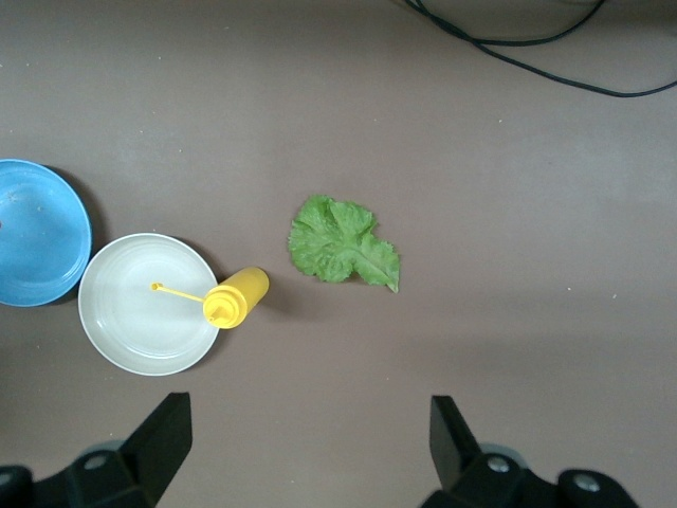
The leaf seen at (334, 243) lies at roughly 0.551 meters from the camera.
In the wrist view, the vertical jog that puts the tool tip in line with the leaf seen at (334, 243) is 0.030 meters up.
